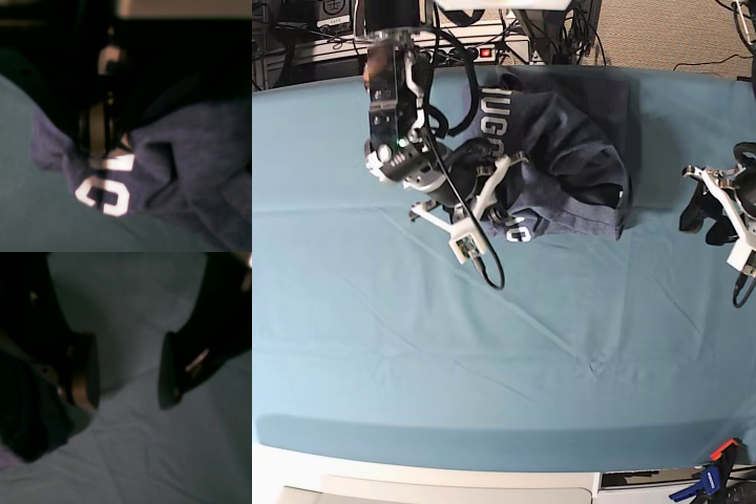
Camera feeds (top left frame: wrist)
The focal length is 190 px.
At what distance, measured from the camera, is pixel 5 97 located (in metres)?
0.118

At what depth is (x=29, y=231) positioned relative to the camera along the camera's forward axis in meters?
0.130

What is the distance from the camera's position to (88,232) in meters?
0.147

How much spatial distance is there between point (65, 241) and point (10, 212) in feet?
0.158

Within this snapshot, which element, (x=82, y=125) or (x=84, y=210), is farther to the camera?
(x=84, y=210)

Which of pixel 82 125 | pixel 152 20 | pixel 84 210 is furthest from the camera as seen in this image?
pixel 84 210

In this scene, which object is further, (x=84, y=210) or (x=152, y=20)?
(x=84, y=210)

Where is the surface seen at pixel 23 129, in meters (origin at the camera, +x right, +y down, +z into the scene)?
(-0.073, 0.002, 0.124)

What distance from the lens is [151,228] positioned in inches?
6.59

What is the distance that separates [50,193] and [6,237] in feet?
0.139

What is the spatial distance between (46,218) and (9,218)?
0.086 feet

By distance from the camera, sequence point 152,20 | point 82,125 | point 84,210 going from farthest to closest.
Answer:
point 84,210, point 82,125, point 152,20

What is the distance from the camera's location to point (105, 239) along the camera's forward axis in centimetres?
15.3

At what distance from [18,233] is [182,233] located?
0.448 feet

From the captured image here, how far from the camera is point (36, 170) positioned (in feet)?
0.424

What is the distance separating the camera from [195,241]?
184 mm

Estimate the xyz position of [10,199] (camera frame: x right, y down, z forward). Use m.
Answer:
(-0.083, 0.053, 0.124)

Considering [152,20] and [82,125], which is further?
[82,125]

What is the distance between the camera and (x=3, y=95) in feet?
0.386

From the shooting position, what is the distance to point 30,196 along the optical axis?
0.424ft

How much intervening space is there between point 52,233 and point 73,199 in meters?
0.029

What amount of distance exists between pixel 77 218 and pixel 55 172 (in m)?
0.041

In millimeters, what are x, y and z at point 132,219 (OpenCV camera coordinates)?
(5, 78, 161)
